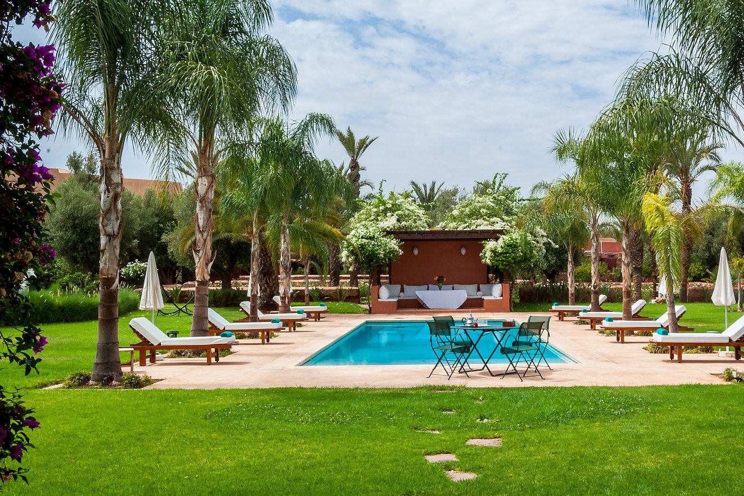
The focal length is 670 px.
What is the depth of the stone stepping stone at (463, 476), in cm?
486.7
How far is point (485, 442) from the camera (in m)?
5.883
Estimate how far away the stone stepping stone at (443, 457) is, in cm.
536.3
